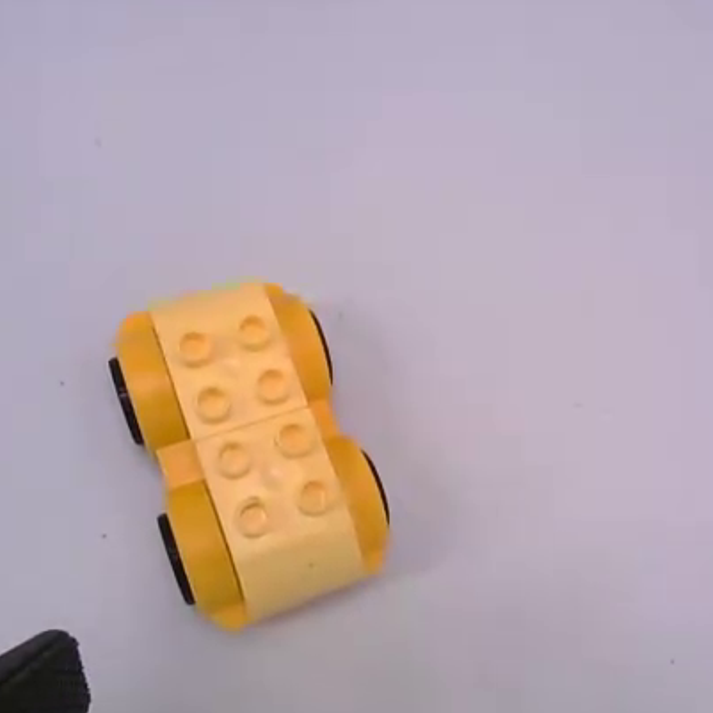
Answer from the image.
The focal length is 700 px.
The physical width of the studded yellow block near (274,520) comes out to 50 millimeters.
The longest visible dimension of the studded yellow block near (274,520) is 90 millimeters.
